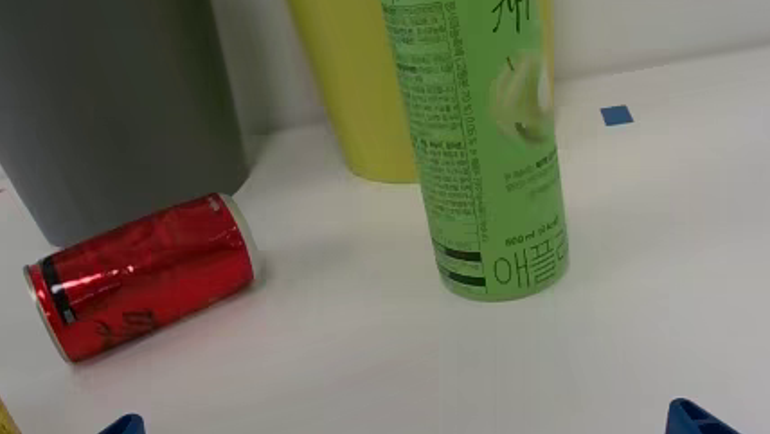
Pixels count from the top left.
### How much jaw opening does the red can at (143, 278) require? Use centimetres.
5.5 cm, roughly.

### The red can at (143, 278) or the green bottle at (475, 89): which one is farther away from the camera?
My answer is the red can.

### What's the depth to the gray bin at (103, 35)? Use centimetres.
The gray bin at (103, 35) sits about 41.6 cm away.

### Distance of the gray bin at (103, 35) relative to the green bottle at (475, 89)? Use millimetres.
Just about 256 mm.

